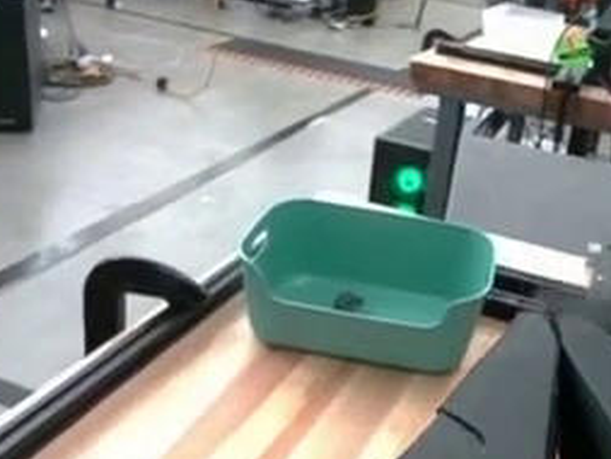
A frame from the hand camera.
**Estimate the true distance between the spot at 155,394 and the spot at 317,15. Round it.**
563 centimetres

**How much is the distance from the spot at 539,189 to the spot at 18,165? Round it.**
227 centimetres

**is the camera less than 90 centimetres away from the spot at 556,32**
nope

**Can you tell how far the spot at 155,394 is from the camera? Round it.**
60 centimetres

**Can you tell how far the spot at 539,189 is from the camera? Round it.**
166 centimetres

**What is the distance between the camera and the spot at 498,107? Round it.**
169 centimetres

